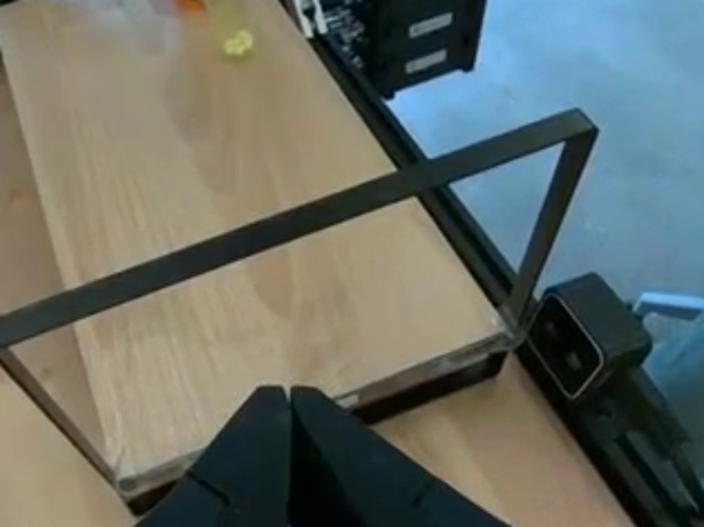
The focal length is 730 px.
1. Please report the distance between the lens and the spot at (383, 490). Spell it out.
seventy-three millimetres
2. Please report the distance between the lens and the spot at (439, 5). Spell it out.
seven hundred thirty millimetres
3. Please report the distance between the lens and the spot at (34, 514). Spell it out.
three hundred forty millimetres
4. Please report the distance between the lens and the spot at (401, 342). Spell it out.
three hundred fifty-five millimetres
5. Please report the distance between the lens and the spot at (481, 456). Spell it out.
three hundred seventy millimetres
